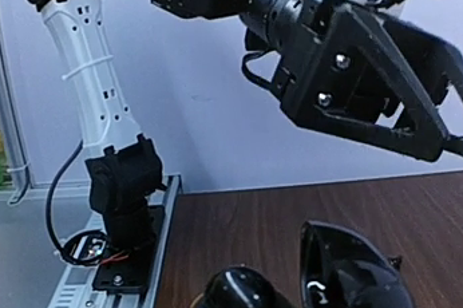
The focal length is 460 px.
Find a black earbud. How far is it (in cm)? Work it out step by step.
Pixel: (238, 303)
Edges: (204, 292), (278, 307)
Apparent span = √((278 − 204)² + (307 − 292)²) = 76 px
Physical span ≈ 1.5 cm
Depth = focal length × physical span ÷ apparent span = 460 × 1.5 ÷ 76 = 9.1 cm
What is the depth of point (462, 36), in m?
0.70
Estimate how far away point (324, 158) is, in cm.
75.9
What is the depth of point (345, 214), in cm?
64.3
